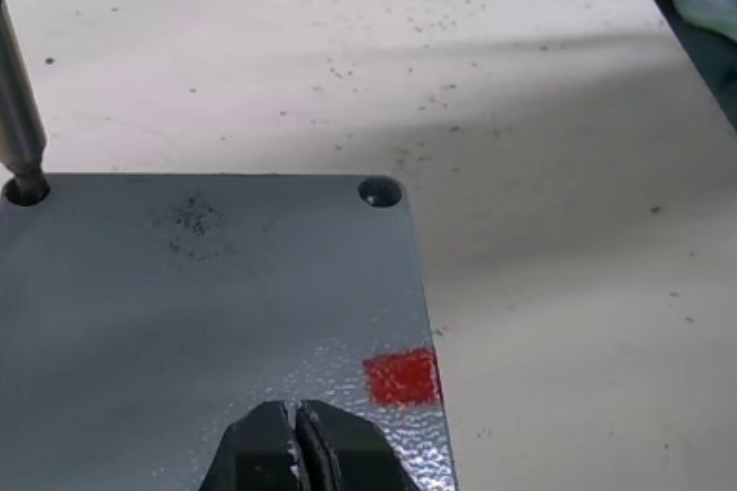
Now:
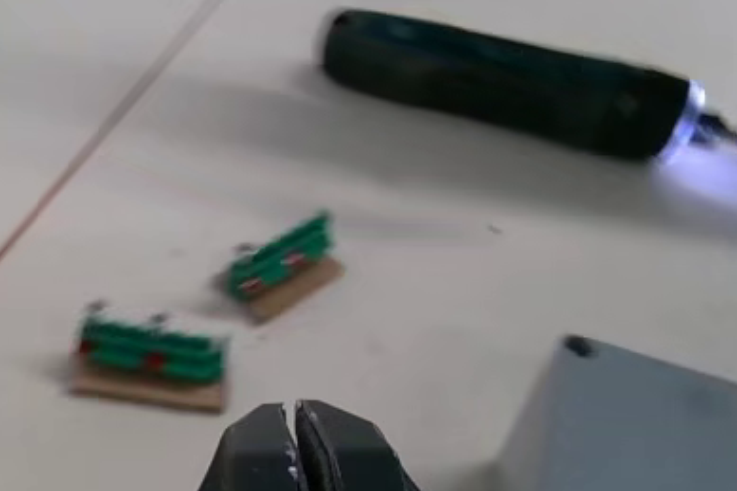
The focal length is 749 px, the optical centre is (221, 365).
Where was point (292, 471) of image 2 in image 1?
on the gripper
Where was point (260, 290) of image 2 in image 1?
out of view
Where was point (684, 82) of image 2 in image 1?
out of view
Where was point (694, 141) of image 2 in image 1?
out of view
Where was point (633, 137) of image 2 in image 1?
out of view
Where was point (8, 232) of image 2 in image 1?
out of view
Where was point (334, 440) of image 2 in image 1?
on the gripper
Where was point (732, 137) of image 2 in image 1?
out of view
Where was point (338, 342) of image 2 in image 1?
out of view
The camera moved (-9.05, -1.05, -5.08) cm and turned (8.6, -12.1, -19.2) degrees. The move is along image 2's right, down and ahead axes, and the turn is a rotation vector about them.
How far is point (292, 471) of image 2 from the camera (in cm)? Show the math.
Same point in image 1: it moves with the camera, so can't triangulate
Depth by eye ≈ 7.5 cm
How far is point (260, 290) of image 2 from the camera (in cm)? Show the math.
Same point in image 1: out of view, so can't triangulate
Depth by eye ≈ 27.3 cm
